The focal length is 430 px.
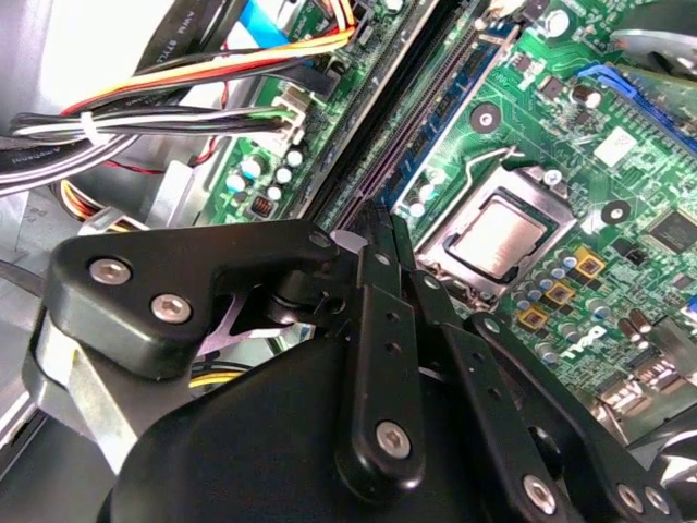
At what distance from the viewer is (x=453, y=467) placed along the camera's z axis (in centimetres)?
7.4

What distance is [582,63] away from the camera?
15.8 centimetres

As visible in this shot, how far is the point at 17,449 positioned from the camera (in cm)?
17.9

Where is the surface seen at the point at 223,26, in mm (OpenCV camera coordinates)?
(-34, -63, 117)

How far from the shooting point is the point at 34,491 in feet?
0.62

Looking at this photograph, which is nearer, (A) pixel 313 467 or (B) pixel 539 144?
(A) pixel 313 467

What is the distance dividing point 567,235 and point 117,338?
0.19 metres

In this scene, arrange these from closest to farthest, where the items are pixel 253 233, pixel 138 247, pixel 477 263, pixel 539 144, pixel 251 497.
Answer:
1. pixel 251 497
2. pixel 138 247
3. pixel 253 233
4. pixel 539 144
5. pixel 477 263

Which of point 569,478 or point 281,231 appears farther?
point 281,231

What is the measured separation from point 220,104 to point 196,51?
0.207ft

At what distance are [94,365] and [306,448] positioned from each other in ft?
0.12

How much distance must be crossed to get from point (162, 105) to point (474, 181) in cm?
12.2

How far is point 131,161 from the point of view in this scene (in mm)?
200

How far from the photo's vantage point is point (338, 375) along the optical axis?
0.08m

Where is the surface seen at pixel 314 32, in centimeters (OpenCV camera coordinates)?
(-1.2, -8.1, 15.5)

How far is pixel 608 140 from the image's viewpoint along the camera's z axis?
0.563 ft

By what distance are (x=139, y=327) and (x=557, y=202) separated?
17.0 centimetres

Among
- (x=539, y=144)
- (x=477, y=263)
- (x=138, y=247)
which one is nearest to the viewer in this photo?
(x=138, y=247)

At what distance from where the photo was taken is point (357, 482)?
6.2cm

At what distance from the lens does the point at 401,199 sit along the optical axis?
0.18 m

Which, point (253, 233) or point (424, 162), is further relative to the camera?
point (424, 162)

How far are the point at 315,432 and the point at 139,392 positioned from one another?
29 millimetres

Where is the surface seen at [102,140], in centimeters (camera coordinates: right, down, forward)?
(-7.2, -3.5, 12.6)
